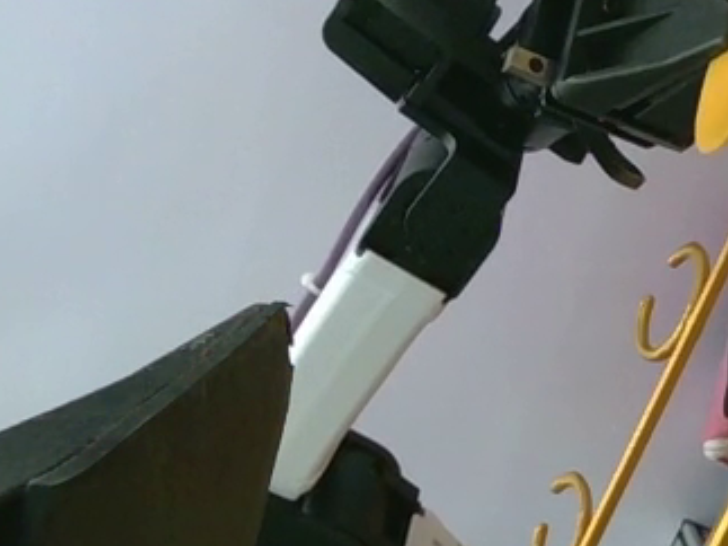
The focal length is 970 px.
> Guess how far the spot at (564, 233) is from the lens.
92.2 centimeters or so.
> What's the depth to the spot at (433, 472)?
Depth: 99.6 centimeters.
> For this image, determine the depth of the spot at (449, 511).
It's 100.7 centimeters away.
